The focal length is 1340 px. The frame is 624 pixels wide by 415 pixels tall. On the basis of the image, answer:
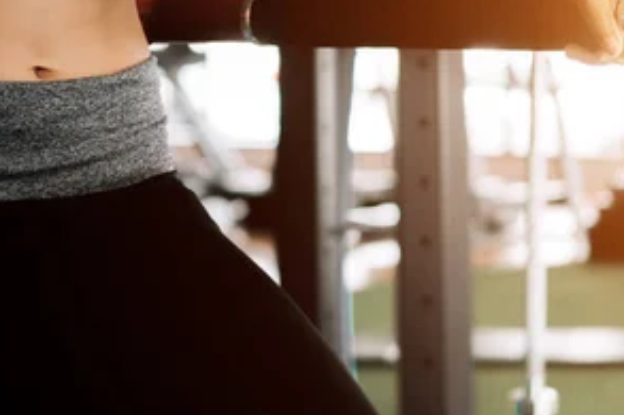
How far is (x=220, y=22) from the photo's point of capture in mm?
1242

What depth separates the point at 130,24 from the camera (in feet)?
3.62

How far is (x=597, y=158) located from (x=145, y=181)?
765 centimetres

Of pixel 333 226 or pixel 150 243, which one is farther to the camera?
pixel 333 226

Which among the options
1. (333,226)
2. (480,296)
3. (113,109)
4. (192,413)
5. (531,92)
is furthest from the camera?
(480,296)

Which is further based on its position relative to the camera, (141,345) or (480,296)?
(480,296)

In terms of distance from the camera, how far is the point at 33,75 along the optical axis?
100 centimetres

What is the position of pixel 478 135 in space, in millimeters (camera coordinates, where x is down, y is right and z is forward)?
(-431, 989, 7977)

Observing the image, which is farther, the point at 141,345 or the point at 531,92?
the point at 531,92

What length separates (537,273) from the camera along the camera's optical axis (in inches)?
47.4

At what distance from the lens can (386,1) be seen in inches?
40.1

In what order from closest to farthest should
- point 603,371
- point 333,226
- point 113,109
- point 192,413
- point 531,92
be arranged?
point 192,413
point 113,109
point 531,92
point 333,226
point 603,371

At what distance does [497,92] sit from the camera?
854 centimetres

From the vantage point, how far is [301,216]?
7.80ft

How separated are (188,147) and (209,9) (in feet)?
29.7

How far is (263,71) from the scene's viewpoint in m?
9.66

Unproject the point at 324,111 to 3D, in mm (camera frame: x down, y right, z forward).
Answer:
(-163, 22, 2275)

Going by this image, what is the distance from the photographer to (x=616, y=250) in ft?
20.7

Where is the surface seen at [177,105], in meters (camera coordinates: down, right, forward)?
(-0.52, -0.68, 6.79)

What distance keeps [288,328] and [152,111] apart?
0.22 meters

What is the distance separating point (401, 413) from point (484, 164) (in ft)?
23.8

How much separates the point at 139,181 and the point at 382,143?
831cm

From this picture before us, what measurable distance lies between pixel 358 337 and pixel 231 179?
273 cm
